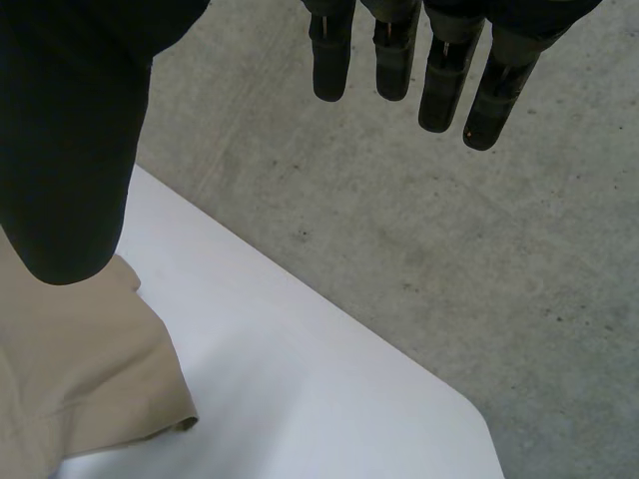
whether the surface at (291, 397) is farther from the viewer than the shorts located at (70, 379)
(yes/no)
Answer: yes
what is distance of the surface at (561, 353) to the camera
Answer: It's roughly 65.4 centimetres from the lens.
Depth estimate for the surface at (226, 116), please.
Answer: I'd say 69.3 centimetres.
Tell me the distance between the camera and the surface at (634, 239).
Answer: Depth: 59.8 centimetres.
